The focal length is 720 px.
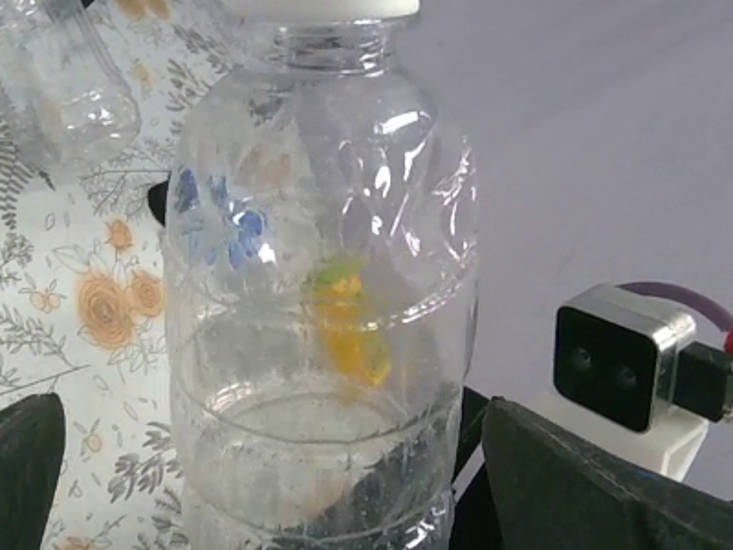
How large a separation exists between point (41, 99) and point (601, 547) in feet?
1.297

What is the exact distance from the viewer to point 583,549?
0.337 feet

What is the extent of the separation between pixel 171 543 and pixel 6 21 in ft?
1.003

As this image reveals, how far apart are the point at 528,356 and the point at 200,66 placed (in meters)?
0.411

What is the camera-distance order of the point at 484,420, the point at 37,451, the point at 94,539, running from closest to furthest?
the point at 37,451, the point at 484,420, the point at 94,539

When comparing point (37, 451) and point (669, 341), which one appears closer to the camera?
point (37, 451)

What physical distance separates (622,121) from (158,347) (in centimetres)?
48.3

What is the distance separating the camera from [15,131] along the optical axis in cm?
37.1

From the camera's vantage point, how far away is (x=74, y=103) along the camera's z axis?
0.419m

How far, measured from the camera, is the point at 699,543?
0.079 m

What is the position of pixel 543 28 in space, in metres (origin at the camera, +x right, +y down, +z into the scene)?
(0.163, -0.229, 0.712)

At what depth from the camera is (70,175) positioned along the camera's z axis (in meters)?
0.401

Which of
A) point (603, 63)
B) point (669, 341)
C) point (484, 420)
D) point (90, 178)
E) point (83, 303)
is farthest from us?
point (603, 63)

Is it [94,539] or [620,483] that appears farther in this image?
[94,539]

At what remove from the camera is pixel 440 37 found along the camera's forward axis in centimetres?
74.3

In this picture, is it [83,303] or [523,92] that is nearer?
[83,303]

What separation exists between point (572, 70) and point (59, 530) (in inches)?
23.57

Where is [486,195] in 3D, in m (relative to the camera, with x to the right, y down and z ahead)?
(0.116, -0.077, 0.734)

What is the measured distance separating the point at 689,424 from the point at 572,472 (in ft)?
0.567

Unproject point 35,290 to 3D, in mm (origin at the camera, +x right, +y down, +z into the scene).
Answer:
(-166, 7, 345)

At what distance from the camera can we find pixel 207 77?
59.7 cm

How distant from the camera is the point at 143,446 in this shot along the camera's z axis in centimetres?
37.8

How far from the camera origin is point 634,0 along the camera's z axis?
68.6 cm
